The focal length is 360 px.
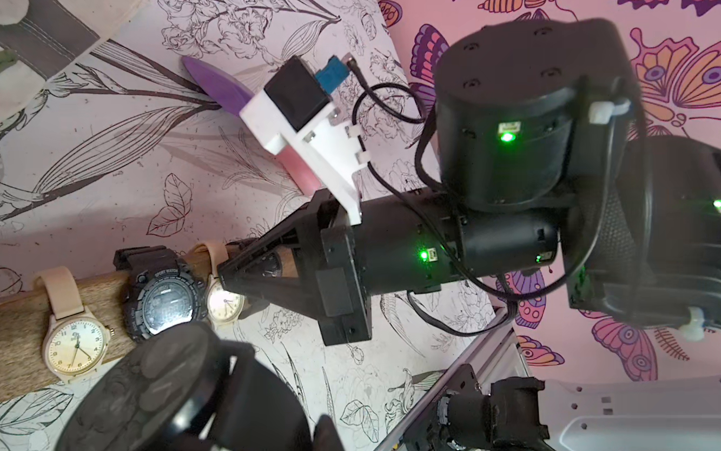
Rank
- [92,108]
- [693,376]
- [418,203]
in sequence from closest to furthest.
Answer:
1. [418,203]
2. [92,108]
3. [693,376]

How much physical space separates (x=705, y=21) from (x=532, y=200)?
0.587 metres

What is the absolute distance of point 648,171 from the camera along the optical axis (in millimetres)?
202

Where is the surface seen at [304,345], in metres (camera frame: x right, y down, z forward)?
(-0.067, 0.126, 0.405)

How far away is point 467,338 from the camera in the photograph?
2.198 feet

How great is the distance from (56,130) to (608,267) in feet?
1.296

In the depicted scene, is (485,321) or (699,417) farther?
(485,321)

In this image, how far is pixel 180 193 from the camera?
34.2cm

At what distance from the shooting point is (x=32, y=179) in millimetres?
251

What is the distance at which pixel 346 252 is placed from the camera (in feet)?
0.622

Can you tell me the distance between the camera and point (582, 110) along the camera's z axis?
0.512 ft

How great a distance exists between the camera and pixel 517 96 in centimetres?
15.5

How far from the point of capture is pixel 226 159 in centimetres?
39.4

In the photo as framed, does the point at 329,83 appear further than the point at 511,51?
Yes

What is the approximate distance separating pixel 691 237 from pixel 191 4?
1.624 ft

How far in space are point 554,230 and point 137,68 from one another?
38.7cm

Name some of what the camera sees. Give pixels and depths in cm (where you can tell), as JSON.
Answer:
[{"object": "black sport watch", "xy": [161, 298], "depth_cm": 21.1}, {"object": "black round-faced watch", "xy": [137, 411]}, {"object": "smaller beige watch", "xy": [223, 303], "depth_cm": 25.4}]

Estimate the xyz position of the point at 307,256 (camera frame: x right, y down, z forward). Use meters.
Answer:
(-0.034, 0.017, 0.218)
